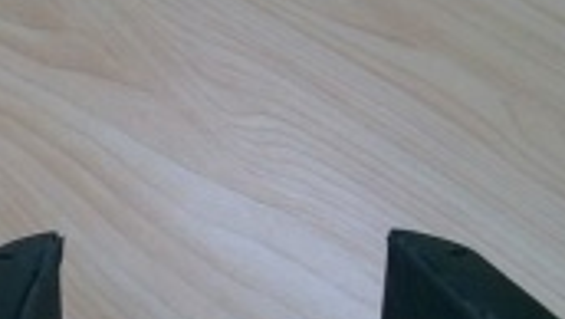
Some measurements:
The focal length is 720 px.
Q: Which has the lower depth value, point (x=500, y=198) or point (x=83, y=54)?
A: Point (x=500, y=198).
